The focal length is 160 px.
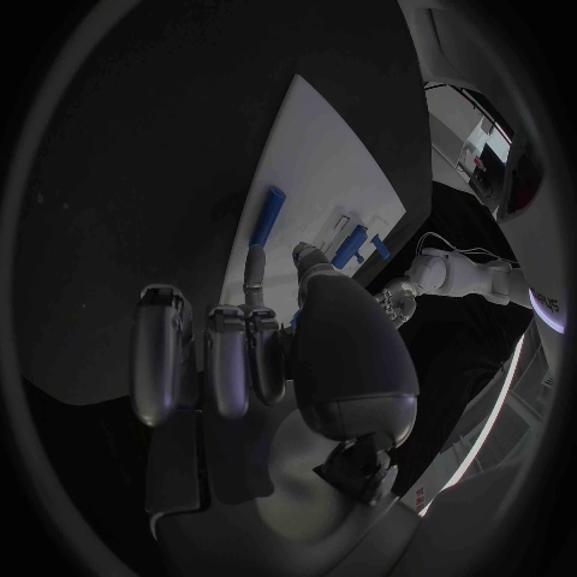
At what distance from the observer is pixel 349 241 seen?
21.4 centimetres

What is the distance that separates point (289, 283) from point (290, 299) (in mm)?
60

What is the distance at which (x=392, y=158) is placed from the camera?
155mm

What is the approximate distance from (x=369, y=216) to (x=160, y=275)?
0.290 m

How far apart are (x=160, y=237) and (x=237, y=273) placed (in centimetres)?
8.7

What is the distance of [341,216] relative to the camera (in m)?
0.193

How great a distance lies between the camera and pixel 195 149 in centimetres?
7.4

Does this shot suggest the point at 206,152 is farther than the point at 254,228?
No

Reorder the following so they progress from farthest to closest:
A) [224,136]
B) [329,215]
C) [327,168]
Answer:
1. [329,215]
2. [327,168]
3. [224,136]

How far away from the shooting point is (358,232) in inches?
7.98

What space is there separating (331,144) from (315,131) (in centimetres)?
2.2

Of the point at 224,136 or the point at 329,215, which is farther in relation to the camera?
the point at 329,215

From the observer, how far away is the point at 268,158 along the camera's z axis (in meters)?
0.098

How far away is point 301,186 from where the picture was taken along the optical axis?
0.132 meters

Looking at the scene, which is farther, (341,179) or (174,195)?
(341,179)

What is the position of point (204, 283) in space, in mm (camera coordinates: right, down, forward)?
(-90, -4, 171)

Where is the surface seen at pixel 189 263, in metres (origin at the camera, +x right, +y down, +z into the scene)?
(-0.091, -0.019, 0.139)

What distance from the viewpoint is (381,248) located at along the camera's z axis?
266mm

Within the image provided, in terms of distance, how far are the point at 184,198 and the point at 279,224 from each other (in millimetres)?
88

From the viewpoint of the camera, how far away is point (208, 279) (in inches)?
6.70

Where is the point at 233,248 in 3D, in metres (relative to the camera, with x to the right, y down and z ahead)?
(-0.048, -0.030, 0.148)

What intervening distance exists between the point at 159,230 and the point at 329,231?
0.613 ft

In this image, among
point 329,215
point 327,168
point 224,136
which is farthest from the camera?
point 329,215
